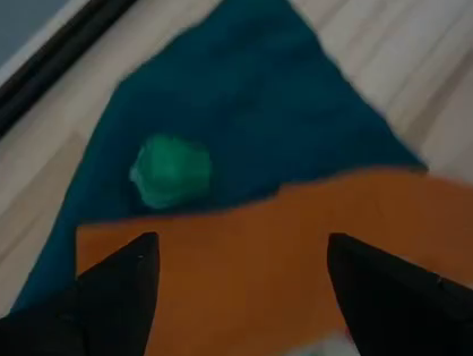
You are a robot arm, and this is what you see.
How far does the teal cloth @ (243, 90) sit from the gripper fingertips in cm? Answer in JSON. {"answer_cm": 21.3}
